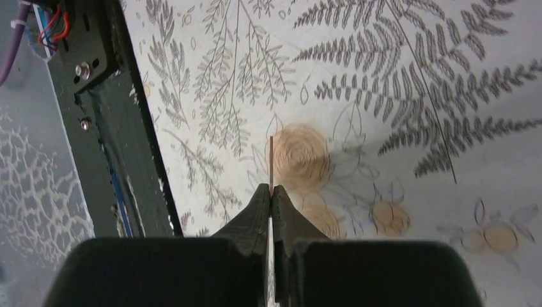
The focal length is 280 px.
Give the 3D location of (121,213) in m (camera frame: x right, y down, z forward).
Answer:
(-0.138, 0.052, 0.249)

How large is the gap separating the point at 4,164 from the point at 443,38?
0.526m

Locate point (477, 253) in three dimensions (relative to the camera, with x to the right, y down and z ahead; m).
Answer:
(0.090, 0.043, 0.121)

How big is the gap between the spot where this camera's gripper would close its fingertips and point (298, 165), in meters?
0.022

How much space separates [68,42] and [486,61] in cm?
31.0

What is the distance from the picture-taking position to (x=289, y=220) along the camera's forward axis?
0.302 ft

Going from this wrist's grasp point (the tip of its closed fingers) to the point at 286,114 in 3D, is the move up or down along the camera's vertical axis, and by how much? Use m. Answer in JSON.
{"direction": "up", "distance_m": 0.042}

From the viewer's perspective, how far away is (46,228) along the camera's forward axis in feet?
1.115

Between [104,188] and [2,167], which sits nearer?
[104,188]

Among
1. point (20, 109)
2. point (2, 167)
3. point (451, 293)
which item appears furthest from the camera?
point (2, 167)

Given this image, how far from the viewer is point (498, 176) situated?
0.372 ft

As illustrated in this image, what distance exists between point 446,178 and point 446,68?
0.157 feet

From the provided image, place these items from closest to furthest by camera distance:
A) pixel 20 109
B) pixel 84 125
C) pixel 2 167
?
pixel 84 125
pixel 20 109
pixel 2 167

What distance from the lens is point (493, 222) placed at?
0.382ft

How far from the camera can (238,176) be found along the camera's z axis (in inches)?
7.15

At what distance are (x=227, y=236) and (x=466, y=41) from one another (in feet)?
0.397

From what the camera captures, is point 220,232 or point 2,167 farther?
point 2,167

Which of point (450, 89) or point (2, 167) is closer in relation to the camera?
point (450, 89)

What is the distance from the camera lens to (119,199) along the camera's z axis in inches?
9.84

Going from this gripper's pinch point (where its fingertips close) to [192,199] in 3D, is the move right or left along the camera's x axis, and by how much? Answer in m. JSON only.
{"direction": "left", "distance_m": 0.060}

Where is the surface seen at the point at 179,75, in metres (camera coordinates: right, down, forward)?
(-0.067, -0.057, 0.196)

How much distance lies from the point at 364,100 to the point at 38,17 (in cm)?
35.2

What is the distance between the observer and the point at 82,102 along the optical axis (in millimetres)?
258

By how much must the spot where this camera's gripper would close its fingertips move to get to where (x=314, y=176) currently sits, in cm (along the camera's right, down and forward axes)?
(2.3, -0.7, 0.6)

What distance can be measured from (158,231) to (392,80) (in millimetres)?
209

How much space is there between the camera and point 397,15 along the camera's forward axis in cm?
12.4

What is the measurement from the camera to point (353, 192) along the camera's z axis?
14.5cm
